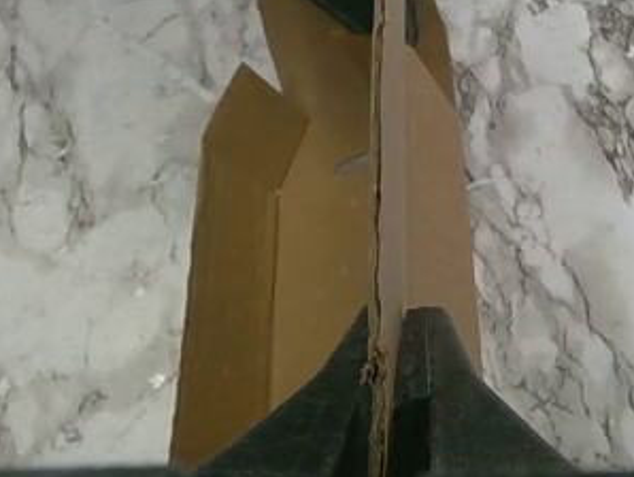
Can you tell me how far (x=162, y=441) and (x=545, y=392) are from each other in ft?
0.540

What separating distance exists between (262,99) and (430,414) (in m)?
0.277

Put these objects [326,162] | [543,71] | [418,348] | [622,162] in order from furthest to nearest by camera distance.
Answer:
[543,71], [622,162], [326,162], [418,348]

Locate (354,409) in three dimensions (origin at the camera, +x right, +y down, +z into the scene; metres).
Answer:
(0.004, 0.019, 0.096)

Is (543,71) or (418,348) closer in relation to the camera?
(418,348)

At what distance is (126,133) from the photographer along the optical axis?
44.1 cm

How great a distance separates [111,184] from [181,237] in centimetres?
4.9

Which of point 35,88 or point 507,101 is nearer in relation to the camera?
point 507,101

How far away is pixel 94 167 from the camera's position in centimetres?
43.4

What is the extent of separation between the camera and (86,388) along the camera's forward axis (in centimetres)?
38.4

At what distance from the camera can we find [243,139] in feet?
1.147

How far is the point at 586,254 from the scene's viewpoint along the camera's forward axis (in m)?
0.380

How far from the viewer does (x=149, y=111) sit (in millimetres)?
445

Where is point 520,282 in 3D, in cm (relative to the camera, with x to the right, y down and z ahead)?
(9.3, 2.0, 37.8)

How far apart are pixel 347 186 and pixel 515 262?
90 mm

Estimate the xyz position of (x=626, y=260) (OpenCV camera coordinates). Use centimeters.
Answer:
(14.4, 1.1, 37.6)

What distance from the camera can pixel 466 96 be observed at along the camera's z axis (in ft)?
1.404

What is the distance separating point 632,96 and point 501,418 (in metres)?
0.365

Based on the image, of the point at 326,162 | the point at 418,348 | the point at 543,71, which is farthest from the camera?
the point at 543,71

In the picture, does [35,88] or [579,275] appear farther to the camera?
[35,88]

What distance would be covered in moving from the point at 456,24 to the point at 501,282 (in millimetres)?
153

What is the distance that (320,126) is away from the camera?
0.373m

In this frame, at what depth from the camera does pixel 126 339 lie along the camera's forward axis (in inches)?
15.41
